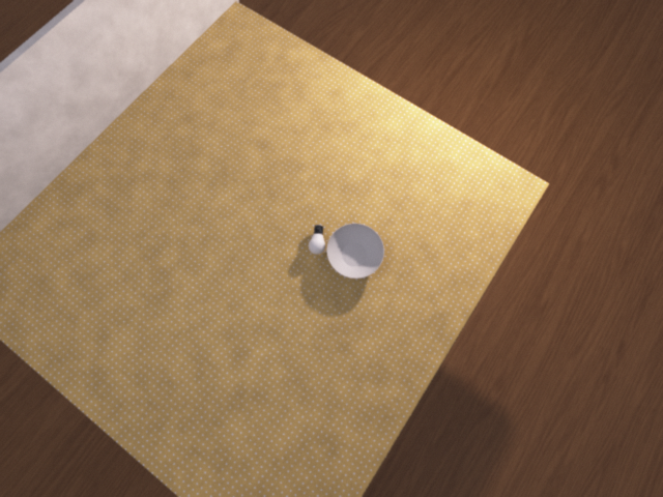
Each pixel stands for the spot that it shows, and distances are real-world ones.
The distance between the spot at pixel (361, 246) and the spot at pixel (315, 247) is 5 in.
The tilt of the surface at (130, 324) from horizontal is 0°.
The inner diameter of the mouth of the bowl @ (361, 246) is 6 in.
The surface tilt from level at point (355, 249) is 1°.
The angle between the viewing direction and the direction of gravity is 17°.
